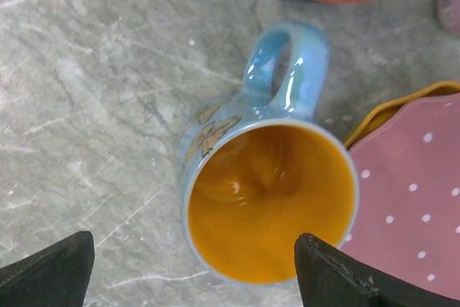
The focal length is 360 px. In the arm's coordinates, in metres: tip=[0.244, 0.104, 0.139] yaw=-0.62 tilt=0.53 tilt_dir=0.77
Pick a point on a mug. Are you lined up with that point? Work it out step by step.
Mug: at (268, 179)
Where the gripper would land: (191, 223)
Error right in the image ~ 0.063 m
Error up in the image ~ -0.014 m (measured in the arm's xy plane; from this camera angle, the point appears above the landing spot)
Image right, in the arm's axes = (cos(yaw), sin(yaw)) = (cos(-0.62), sin(-0.62)) = (0.814, -0.581)
Image up, in the arm's axes = (-sin(yaw), cos(yaw)) = (0.581, 0.814)
Move = error right * image right + error up * image up = 0.063 * (0.814, -0.581) + (-0.014) * (0.581, 0.814) = (0.043, -0.048) m
Goal = tip + move = (0.244, 0.104) + (0.043, -0.048) = (0.287, 0.056) m
Length of the move = sqrt(0.043**2 + (-0.048)**2) = 0.064 m
Lined up (within 0.02 m)? 0.064 >= 0.02, so no
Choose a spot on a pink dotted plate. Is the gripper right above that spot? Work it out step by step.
Pink dotted plate: at (453, 230)
Where the gripper would land: (191, 223)
Error right in the image ~ 0.213 m
Error up in the image ~ -0.058 m
Image right, in the arm's axes = (cos(yaw), sin(yaw)) = (cos(-0.62), sin(-0.62)) = (0.814, -0.581)
Image up, in the arm's axes = (-sin(yaw), cos(yaw)) = (0.581, 0.814)
Move = error right * image right + error up * image up = 0.213 * (0.814, -0.581) + (-0.058) * (0.581, 0.814) = (0.140, -0.171) m
Goal = tip + move = (0.244, 0.104) + (0.140, -0.171) = (0.384, -0.067) m
Length of the move = sqrt(0.140**2 + (-0.171)**2) = 0.221 m
Lined up (within 0.02 m)? 0.221 >= 0.02, so no
